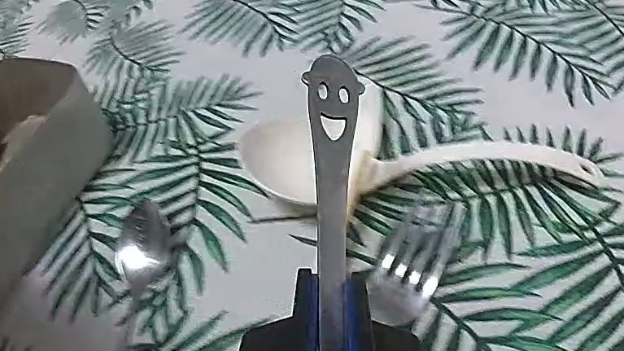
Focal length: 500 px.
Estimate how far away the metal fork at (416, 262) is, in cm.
21.9
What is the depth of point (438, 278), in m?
0.20
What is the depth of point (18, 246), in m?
0.23
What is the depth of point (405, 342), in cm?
9.7
